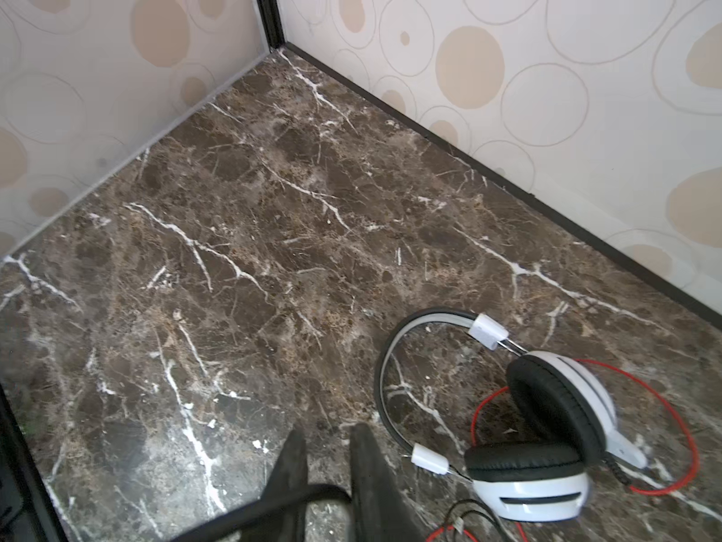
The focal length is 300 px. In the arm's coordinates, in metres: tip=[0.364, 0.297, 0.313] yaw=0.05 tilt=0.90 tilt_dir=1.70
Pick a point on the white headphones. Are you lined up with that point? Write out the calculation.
White headphones: at (530, 480)
Spot straight below the gripper: (350, 422)
Gap right in the picture ≈ 0.150 m
Gap up in the picture ≈ -0.040 m
Picture right, in the arm's axes = (cos(yaw), sin(yaw)) = (cos(0.05), sin(0.05)) = (0.999, 0.050)
Picture up, in the arm's axes = (-sin(yaw), cos(yaw)) = (-0.050, 0.999)
Move = gap right * picture right + gap up * picture up = 0.150 * (0.999, 0.050) + (-0.040) * (-0.050, 0.999) = (0.152, -0.032) m
Target = tip + move = (0.364, 0.297) + (0.152, -0.032) = (0.516, 0.265) m
Distance to move = sqrt(0.152^2 + (-0.032)^2) = 0.155 m
Lined up (within 0.02 m)? 0.155 >= 0.02, so no
